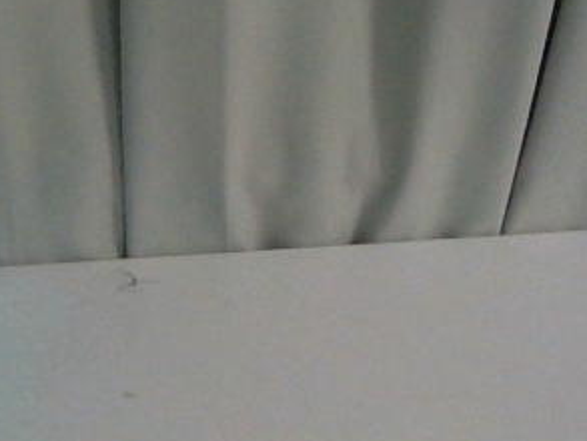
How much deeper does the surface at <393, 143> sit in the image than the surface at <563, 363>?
10.3 cm

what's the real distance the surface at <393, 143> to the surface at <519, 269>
14.6 cm

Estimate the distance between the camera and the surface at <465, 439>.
49.9 cm

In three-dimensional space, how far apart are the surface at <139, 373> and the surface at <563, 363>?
29.2 cm

